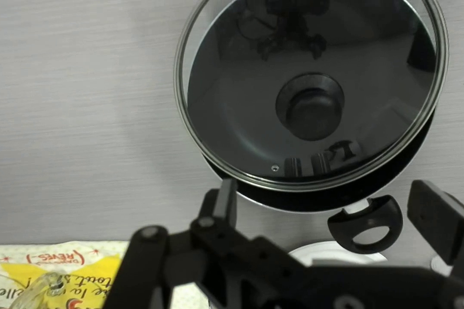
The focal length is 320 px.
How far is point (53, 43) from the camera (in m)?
0.399
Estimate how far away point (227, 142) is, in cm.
41.0
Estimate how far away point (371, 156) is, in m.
0.327
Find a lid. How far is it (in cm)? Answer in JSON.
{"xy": [310, 74], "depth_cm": 26.6}
